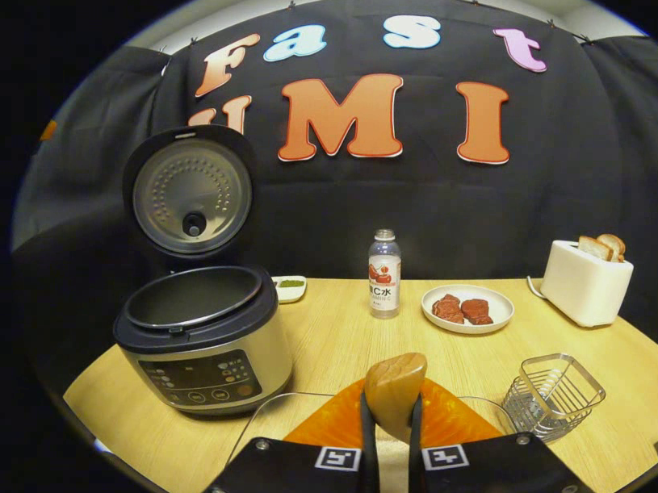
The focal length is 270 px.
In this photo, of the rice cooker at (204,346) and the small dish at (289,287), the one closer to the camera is the rice cooker.
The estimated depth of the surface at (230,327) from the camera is 9.4 inches.
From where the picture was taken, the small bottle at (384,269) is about 18.9 inches away.
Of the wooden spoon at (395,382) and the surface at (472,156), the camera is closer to the wooden spoon at (395,382).
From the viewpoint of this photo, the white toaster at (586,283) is 11.9 inches away.
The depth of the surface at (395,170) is 26.3 inches.
